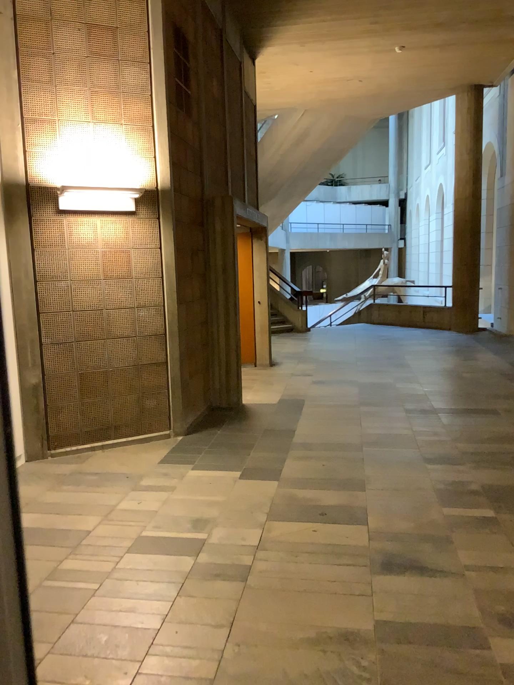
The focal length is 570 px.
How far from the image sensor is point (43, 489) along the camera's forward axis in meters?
4.04

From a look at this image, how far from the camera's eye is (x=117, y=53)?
4.64 meters

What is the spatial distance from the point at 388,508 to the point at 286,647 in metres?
1.43

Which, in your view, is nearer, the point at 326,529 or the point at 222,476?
the point at 326,529

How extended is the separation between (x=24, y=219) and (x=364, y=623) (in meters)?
3.68

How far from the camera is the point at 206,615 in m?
2.52

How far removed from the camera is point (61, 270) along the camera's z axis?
15.1ft

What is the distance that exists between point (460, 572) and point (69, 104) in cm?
424

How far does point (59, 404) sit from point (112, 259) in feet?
4.20

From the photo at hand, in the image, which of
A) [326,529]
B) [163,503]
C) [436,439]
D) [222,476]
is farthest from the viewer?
[436,439]

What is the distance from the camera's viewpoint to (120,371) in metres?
4.90

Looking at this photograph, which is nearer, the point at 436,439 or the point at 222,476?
the point at 222,476

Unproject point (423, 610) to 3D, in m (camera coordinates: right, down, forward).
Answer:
(0.74, 1.21, 2.51)

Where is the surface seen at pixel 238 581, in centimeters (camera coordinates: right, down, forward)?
(-9, 120, 279)

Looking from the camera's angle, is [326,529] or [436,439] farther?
[436,439]

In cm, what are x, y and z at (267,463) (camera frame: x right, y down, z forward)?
(9, 99, 441)

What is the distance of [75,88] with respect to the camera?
4508mm

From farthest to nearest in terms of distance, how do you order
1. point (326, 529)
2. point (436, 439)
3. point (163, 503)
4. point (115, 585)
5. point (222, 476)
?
point (436, 439) → point (222, 476) → point (163, 503) → point (326, 529) → point (115, 585)

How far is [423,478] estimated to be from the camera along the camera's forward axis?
3.96m

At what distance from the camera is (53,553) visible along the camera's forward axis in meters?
3.13

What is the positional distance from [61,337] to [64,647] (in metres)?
2.75

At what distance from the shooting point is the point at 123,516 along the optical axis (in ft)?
11.7

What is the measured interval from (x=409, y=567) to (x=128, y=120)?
3946 mm
